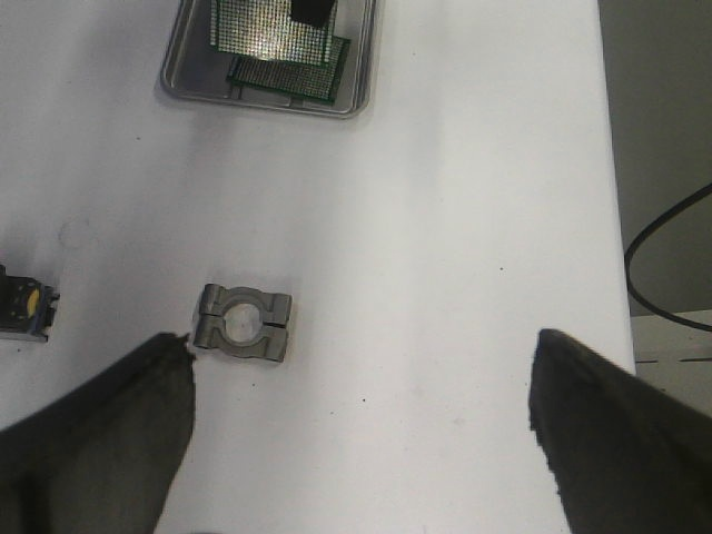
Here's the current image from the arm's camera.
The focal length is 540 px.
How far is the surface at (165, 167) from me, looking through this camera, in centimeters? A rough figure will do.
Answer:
36cm
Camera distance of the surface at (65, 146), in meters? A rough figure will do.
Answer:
0.36m
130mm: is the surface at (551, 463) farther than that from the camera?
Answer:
no
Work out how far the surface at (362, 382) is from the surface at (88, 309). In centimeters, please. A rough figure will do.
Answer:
17cm
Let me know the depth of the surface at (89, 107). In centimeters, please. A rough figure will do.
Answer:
38cm
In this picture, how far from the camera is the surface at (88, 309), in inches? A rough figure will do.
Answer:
13in
